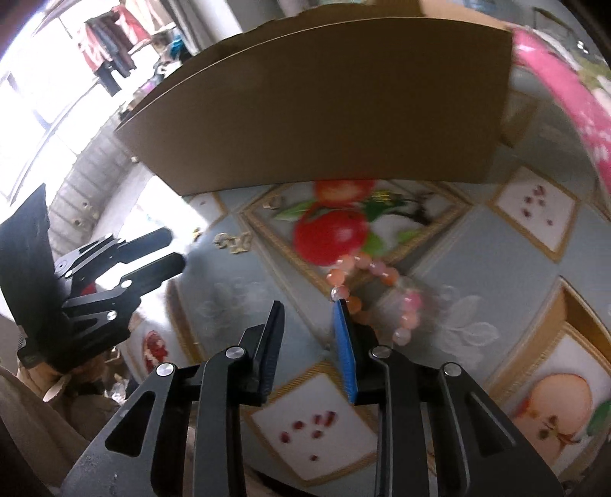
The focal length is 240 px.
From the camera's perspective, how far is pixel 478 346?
0.093 metres

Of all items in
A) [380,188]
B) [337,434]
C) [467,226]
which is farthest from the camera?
[380,188]

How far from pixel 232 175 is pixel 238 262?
0.071 metres

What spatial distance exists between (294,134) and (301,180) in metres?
0.046

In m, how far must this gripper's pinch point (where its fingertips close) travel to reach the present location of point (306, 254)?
0.041

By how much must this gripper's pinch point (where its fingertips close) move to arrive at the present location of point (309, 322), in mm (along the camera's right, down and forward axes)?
(-2, 4, 2)

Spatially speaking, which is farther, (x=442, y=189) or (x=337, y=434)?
(x=442, y=189)

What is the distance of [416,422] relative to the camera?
0.047 metres

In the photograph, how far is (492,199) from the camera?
12.0 centimetres

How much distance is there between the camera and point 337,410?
0.340 feet

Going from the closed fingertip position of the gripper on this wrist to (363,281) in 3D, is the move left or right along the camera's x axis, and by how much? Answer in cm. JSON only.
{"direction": "right", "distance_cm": 2.9}

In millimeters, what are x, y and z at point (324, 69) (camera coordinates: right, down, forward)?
(6, -82, 81)

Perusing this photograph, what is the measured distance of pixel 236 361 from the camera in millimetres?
72

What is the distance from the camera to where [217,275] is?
0.552 feet

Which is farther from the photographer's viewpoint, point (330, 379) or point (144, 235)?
point (144, 235)

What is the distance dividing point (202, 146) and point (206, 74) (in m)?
0.065

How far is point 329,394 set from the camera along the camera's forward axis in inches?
4.29

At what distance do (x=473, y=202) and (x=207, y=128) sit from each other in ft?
0.592

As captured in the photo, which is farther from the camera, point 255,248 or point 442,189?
point 255,248

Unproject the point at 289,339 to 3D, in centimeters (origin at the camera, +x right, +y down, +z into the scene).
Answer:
(-1.2, 5.1, 13.0)

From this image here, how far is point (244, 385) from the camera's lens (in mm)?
67

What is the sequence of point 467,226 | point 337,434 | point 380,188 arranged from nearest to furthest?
point 337,434
point 467,226
point 380,188

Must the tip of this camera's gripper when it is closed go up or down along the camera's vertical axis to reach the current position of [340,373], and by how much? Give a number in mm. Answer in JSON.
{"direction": "down", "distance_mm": 28}

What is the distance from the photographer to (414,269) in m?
0.123

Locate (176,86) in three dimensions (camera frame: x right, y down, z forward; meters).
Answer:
(-0.076, -0.094, 0.092)

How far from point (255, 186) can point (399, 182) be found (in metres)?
0.114

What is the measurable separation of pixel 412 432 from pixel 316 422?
7.9cm
